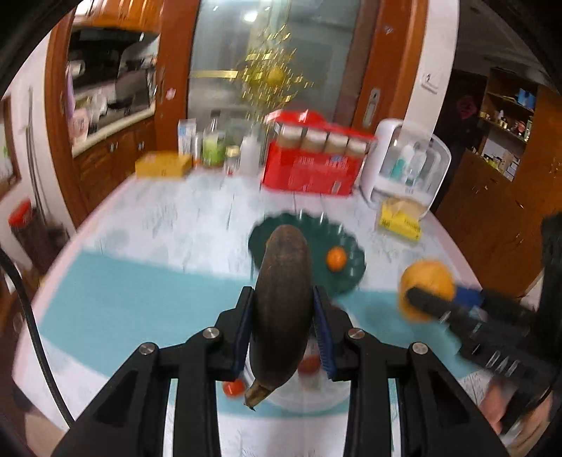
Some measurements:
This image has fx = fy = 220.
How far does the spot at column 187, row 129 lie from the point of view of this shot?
62.9 cm

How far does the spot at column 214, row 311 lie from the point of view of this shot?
31.3 cm

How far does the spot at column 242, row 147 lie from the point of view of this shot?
61.4 cm

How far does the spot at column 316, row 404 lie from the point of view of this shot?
22.6 cm

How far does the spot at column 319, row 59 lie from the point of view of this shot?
52.8 cm

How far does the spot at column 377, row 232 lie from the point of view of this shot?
54.8 cm

